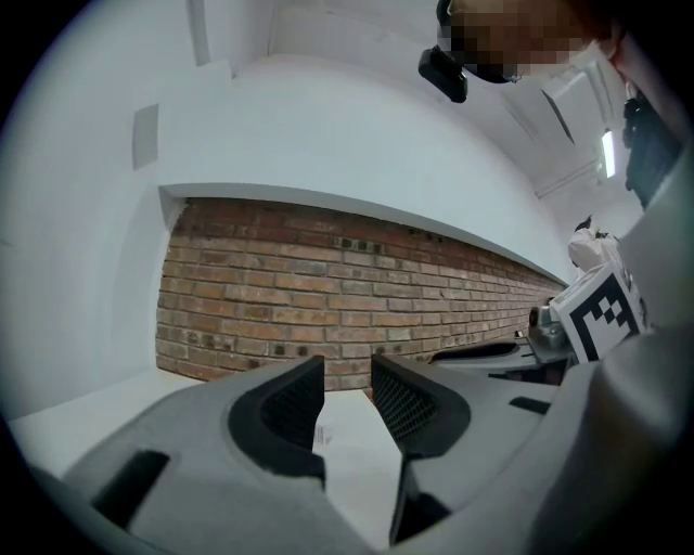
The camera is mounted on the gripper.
**Question:** how much further is the spot at x=444, y=244 than the spot at x=281, y=133 from the cam
Give it in centimetres.
**Answer:** The gap is 29.0 centimetres.

**Question:** How far would I have to move to get from the spot at x=427, y=136 to the spot at x=281, y=133 in a straight line in centimetres?
**Answer:** It comes to 84.2 centimetres.

**Question:** The spot at x=465, y=244 — depth in centimetres?
**Answer:** Approximately 83.3 centimetres.

